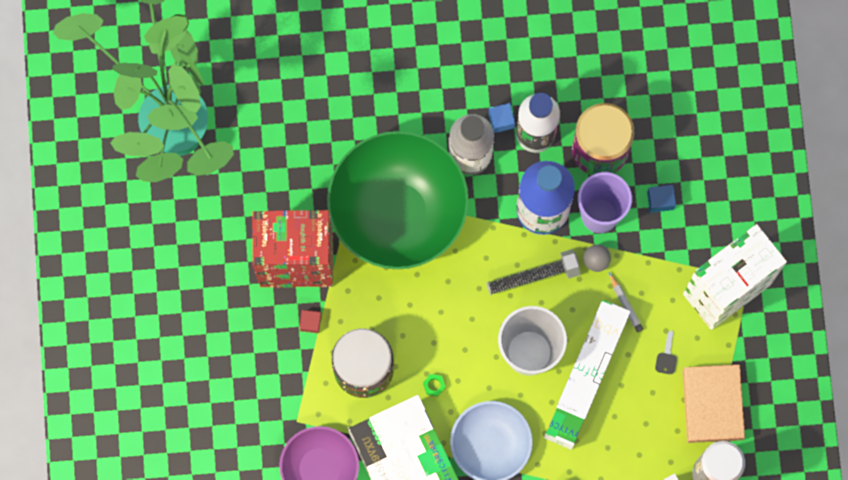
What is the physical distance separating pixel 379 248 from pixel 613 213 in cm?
30.8

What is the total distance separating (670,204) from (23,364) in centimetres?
130.1

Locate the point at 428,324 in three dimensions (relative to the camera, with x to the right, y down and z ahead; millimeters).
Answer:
(6, 109, 3551)

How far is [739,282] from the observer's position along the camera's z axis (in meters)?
3.387

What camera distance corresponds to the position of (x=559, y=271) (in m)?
3.542

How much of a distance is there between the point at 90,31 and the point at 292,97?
29.0 cm

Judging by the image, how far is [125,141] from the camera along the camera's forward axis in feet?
11.136

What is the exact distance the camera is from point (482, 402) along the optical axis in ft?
11.485

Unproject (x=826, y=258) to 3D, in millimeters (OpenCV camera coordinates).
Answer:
(648, 30, 4428)

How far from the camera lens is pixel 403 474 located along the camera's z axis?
3.453 metres

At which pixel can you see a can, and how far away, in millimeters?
(602,139), 3485 millimeters

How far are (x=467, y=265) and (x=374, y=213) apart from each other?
139 mm

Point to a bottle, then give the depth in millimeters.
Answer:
(545, 197), 3418 millimeters

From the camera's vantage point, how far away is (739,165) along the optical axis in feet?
11.783

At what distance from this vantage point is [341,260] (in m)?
3.567

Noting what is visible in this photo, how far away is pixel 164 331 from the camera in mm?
3550
